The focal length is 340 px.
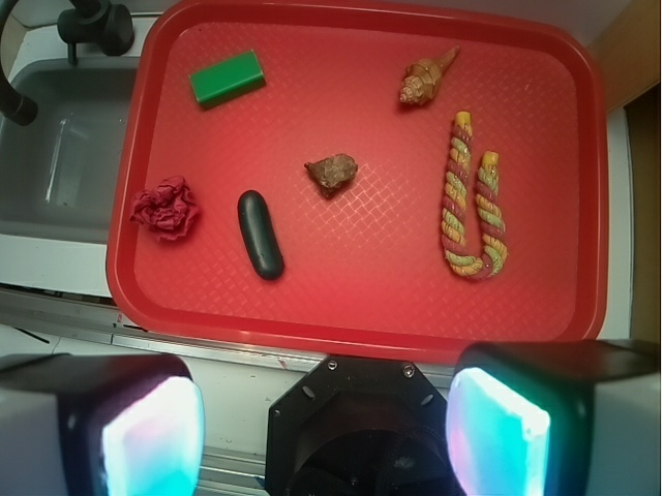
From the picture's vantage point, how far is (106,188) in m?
0.305

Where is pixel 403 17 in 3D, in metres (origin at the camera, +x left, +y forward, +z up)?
(-0.080, 0.294, 0.212)

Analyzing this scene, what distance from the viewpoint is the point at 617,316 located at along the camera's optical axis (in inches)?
10.81

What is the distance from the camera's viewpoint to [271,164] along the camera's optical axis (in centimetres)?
29.6

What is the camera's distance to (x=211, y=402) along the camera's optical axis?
0.920 ft

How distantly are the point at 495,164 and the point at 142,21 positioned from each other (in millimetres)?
365

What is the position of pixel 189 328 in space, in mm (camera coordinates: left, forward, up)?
(101, 273, -61)

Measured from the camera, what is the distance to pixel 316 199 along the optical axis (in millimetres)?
291

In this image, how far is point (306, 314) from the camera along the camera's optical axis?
0.282 metres

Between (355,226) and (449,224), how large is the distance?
0.076 m

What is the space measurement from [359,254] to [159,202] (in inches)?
6.46

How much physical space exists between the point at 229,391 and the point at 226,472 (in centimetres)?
6.9

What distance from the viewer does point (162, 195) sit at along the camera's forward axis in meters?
0.260

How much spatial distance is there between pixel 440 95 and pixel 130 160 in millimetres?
277

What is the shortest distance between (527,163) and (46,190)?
442 millimetres

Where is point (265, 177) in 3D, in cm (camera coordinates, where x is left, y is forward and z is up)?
(4.3, 29.5, 6.6)

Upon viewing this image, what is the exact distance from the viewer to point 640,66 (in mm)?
239

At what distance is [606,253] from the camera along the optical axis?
268 mm
